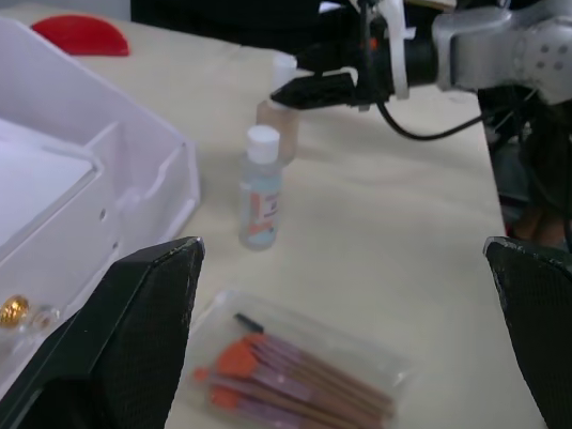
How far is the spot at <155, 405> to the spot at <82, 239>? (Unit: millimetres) roughly 168 mm
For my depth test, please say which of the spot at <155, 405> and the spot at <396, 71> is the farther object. the spot at <396, 71>
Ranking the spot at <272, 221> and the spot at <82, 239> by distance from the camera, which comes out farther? the spot at <272, 221>
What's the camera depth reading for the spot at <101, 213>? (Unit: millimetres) roughly 229 mm
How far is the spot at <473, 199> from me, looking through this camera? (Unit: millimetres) roughly 434 mm
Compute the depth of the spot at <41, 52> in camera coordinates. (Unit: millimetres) roughly 322 mm
